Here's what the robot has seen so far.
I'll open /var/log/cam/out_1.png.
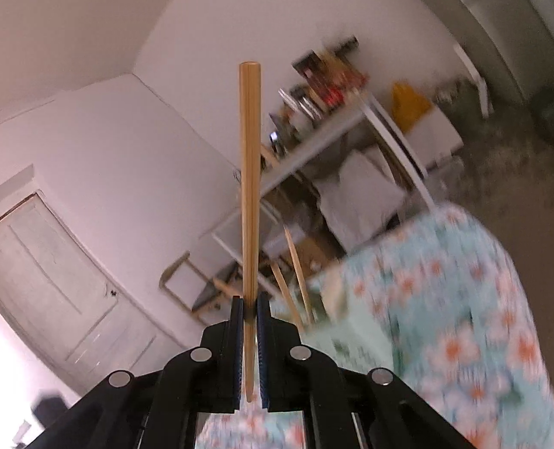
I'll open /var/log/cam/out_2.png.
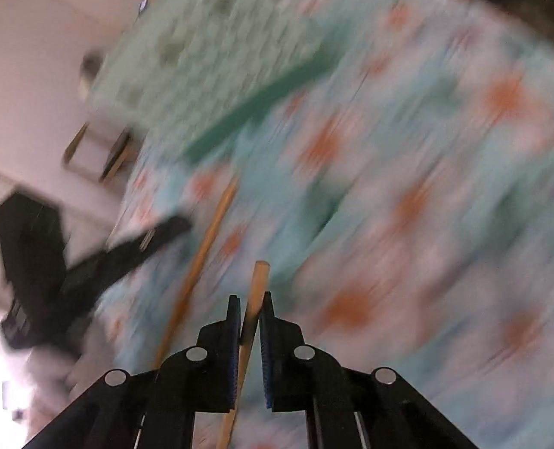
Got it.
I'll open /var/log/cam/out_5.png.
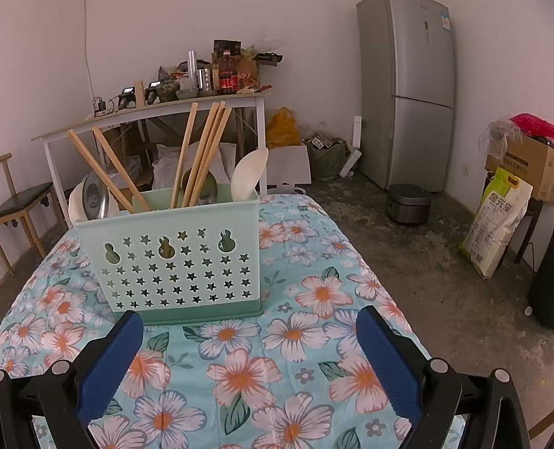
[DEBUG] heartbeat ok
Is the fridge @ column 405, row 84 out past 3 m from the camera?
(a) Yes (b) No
b
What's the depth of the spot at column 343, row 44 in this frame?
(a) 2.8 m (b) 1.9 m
b
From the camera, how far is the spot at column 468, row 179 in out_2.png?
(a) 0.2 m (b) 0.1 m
b
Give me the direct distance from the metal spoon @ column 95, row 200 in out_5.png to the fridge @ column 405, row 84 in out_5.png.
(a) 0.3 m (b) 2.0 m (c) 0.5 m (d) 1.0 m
b
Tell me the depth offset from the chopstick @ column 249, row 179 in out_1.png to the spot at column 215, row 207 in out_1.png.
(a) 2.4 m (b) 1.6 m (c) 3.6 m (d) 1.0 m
a
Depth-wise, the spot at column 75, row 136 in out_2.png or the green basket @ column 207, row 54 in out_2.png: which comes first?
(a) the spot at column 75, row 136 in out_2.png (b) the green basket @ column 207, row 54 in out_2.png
b
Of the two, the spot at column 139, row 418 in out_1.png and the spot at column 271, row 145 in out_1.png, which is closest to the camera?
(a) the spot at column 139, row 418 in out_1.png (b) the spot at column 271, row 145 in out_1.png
a
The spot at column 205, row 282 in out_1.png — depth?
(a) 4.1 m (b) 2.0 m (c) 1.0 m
b
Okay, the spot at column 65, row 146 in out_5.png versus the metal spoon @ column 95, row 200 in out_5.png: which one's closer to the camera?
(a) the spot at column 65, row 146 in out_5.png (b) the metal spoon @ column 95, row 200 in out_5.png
b
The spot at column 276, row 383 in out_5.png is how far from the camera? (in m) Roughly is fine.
0.2 m
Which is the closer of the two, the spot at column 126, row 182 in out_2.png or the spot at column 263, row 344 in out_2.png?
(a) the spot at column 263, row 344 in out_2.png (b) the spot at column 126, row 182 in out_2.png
a
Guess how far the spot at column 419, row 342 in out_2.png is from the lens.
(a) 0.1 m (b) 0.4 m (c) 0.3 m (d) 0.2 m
a
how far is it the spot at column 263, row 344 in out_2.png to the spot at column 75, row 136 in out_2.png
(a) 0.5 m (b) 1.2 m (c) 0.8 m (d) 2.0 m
d
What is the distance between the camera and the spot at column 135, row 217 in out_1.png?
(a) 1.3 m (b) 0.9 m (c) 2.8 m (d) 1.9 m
d
